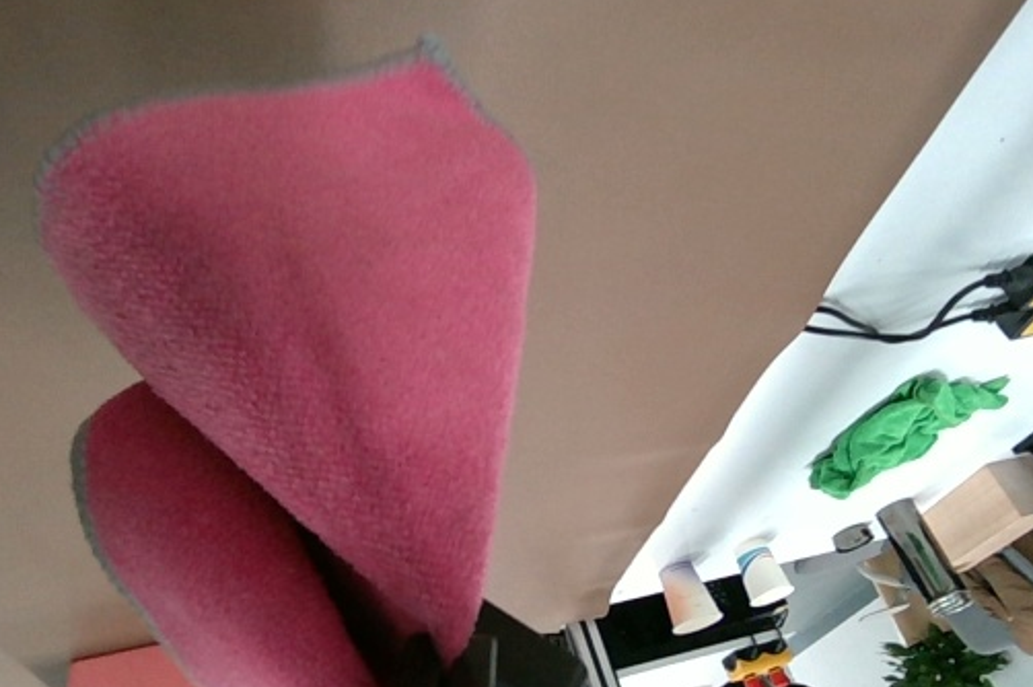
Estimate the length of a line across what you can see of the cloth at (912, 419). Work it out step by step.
True size ≈ 21.8 cm
Endpoints: (811, 482), (972, 382)
Size in the image = sqrt((972 - 811)^2 + (482 - 382)^2) = 190 px
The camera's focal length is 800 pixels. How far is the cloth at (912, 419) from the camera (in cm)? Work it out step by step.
Depth = focal length * true size / size in the image = 800 * 21.8 / 190 = 91.8 cm
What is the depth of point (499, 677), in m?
0.297
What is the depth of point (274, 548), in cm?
17.0
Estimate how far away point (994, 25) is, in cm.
44.5
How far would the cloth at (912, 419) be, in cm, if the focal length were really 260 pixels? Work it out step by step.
Depth = focal length * true size / size in the image = 260 * 21.8 / 190 = 29.8 cm
